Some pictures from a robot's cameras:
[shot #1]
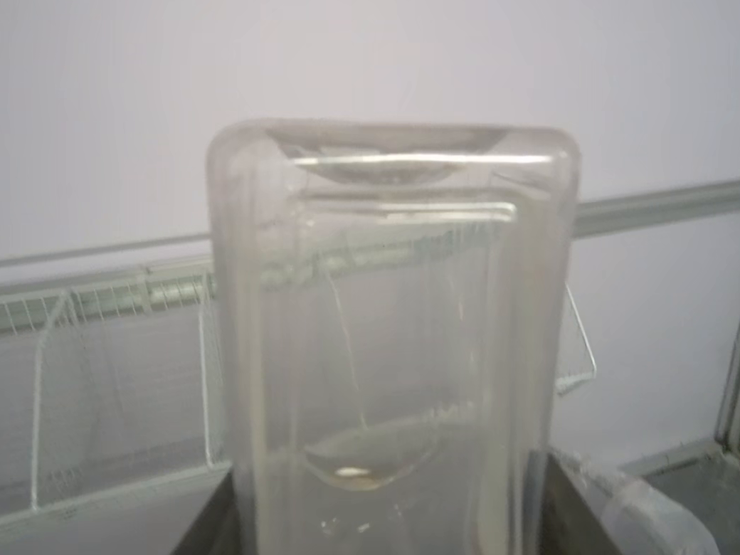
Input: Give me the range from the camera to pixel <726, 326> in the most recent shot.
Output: 73.0 centimeters
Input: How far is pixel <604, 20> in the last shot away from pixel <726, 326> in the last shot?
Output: 50.0 centimeters
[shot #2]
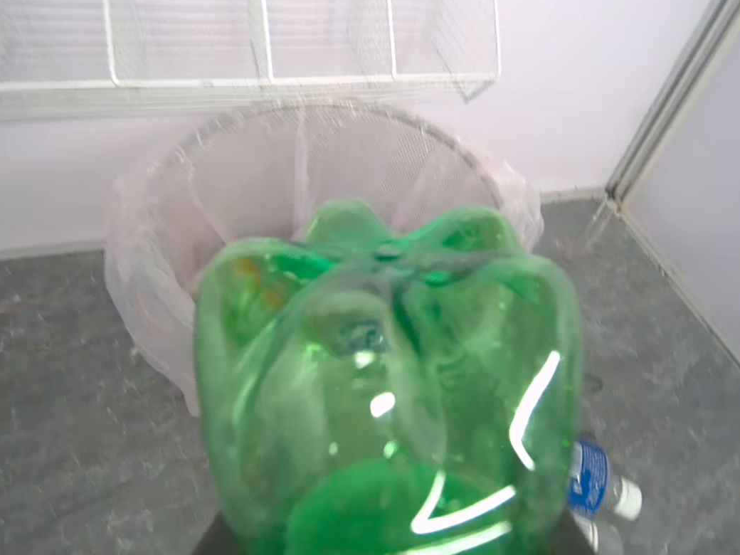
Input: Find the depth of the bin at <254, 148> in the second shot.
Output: 41.8 centimeters
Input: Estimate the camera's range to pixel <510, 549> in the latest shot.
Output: 7.1 centimeters
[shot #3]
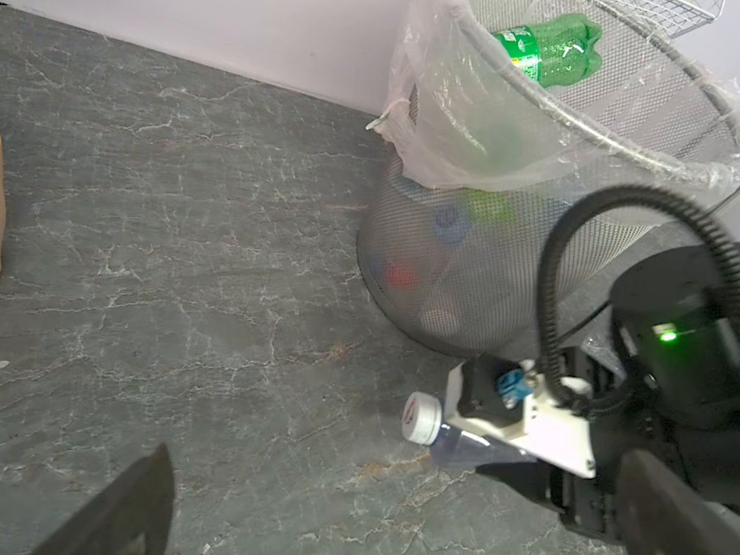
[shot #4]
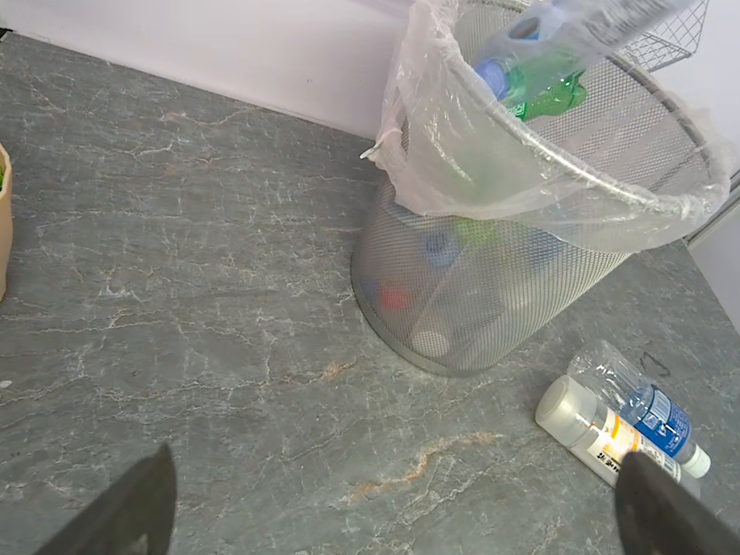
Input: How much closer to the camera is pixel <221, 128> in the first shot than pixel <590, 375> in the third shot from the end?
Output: 19.3 centimeters
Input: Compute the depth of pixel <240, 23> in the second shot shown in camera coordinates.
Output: 49.7 centimeters
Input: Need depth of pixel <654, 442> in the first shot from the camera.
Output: 78.4 centimeters
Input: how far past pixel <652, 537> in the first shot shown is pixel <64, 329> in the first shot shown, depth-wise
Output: 12.4 centimeters
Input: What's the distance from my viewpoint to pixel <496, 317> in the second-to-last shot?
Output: 44.7 centimeters
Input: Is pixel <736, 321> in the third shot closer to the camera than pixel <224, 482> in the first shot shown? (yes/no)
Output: No
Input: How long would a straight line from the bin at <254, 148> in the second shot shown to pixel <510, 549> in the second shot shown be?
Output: 39.5 centimeters
